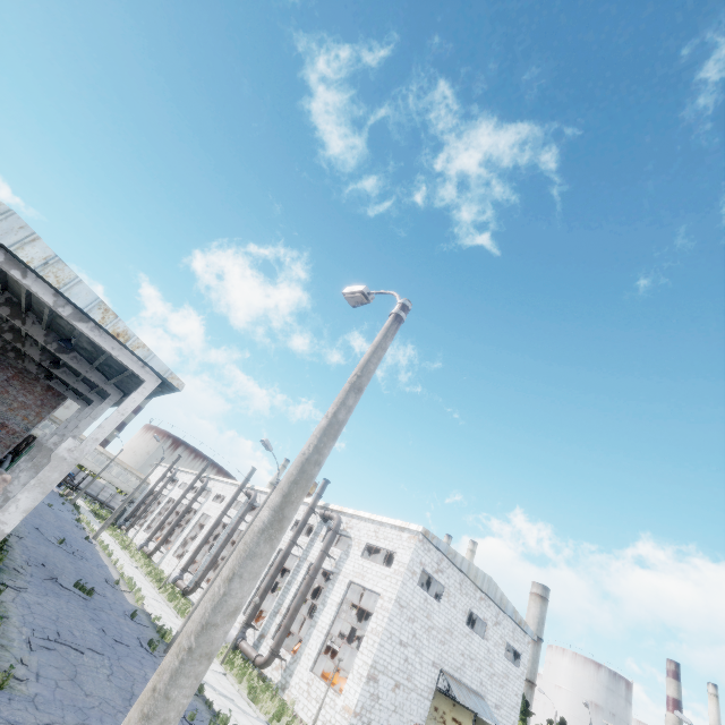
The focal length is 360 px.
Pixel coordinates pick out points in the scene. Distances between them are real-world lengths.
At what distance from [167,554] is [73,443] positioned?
38.1m

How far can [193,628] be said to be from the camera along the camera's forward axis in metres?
3.46

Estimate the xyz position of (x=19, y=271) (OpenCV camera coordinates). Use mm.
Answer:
(-10546, -2806, 11156)

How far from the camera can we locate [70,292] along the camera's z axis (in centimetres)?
1162

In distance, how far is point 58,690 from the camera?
9.38m

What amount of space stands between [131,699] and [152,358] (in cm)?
1063

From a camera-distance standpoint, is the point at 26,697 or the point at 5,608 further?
the point at 5,608

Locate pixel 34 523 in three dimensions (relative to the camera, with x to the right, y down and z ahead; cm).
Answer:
(-2325, 1145, 2570)

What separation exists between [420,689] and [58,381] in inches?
1264

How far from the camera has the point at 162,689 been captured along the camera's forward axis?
3180mm

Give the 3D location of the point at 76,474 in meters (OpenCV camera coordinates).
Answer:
(-59.03, 23.03, 74.81)

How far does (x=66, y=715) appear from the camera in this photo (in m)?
8.66

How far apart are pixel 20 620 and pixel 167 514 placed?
129 feet

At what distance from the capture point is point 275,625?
2500 cm

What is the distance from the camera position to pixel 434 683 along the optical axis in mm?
22484

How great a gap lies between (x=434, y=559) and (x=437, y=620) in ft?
12.1

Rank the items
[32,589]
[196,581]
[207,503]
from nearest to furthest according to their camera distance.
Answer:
[32,589] < [196,581] < [207,503]

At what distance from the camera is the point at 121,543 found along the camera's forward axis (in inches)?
1563

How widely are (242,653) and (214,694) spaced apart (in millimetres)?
9590

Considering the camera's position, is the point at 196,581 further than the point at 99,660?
Yes

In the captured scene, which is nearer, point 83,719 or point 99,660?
point 83,719

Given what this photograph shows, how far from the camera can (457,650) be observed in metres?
24.3

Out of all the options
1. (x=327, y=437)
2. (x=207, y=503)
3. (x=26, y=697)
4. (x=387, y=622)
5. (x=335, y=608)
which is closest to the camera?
(x=327, y=437)
